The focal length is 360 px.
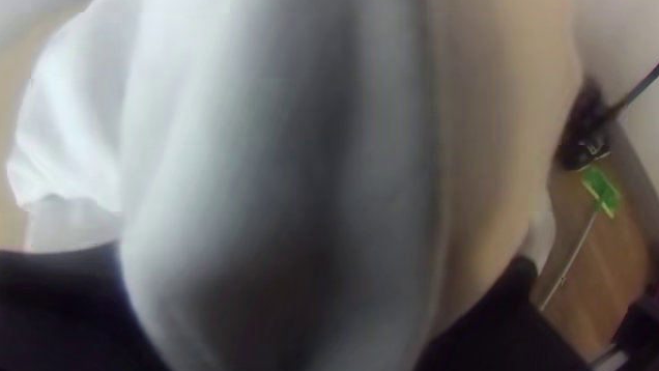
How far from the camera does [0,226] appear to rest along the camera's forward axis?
16.9cm

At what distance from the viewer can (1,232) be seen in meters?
0.168

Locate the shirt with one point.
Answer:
(284, 139)

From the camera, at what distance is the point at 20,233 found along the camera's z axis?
0.516 ft

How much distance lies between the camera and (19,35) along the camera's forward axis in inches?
8.34

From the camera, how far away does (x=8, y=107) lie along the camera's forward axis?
7.58 inches
